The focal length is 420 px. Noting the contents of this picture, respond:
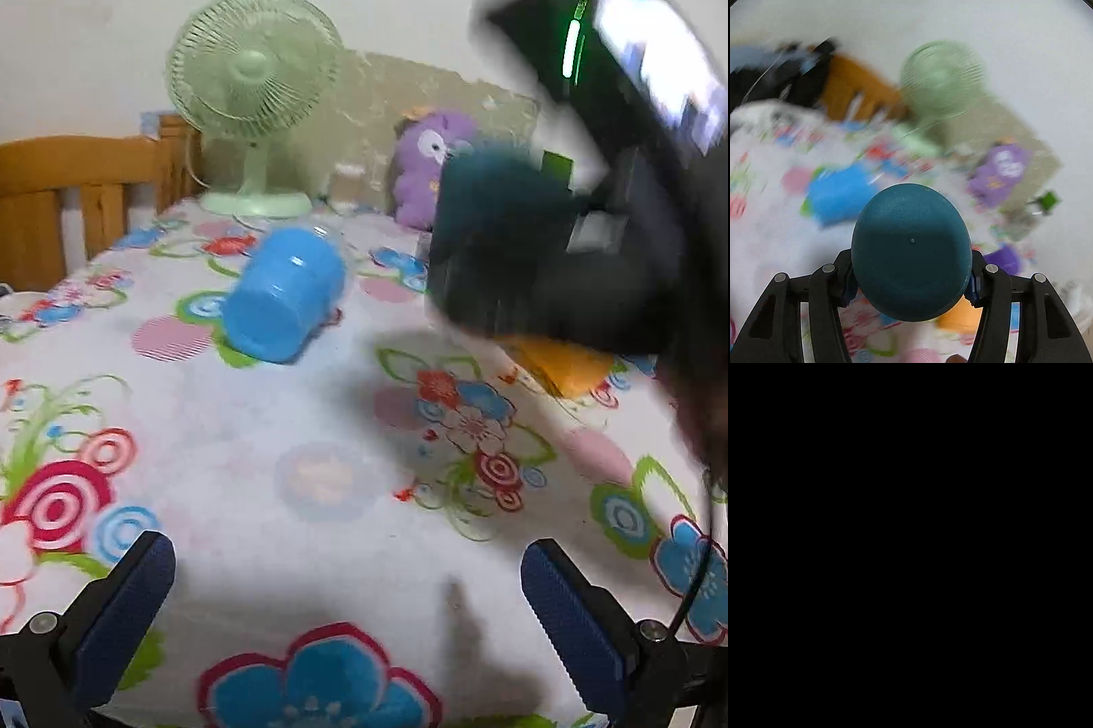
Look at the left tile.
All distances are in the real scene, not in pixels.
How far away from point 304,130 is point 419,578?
683 mm

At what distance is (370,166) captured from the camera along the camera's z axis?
0.660 metres

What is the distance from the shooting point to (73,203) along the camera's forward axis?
62.0 centimetres

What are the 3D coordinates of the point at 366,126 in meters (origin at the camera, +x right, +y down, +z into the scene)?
(0.009, -0.400, 0.621)

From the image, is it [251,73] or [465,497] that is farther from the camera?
[251,73]

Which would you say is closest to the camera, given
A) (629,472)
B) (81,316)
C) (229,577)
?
(229,577)

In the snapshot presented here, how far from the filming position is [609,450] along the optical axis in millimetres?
242

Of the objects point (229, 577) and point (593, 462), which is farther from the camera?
point (593, 462)

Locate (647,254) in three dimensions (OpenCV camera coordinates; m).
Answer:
(0.065, -0.027, 0.078)

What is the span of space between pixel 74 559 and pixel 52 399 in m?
0.108

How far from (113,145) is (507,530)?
0.776m

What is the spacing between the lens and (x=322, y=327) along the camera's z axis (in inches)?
11.71

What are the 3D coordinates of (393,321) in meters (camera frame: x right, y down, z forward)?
(0.024, -0.034, 0.328)

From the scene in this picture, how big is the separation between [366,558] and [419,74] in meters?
0.707

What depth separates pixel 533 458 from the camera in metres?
0.220

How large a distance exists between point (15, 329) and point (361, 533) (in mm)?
283

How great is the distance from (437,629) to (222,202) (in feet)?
1.864

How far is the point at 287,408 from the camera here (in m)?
0.217

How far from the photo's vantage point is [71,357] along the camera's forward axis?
21.6cm

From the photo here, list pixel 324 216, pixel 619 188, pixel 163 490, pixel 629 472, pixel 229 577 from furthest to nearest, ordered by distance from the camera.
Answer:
pixel 324 216
pixel 629 472
pixel 163 490
pixel 229 577
pixel 619 188

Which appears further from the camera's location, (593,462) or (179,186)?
(179,186)

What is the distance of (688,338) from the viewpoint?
0.077m

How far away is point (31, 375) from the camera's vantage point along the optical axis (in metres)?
0.196
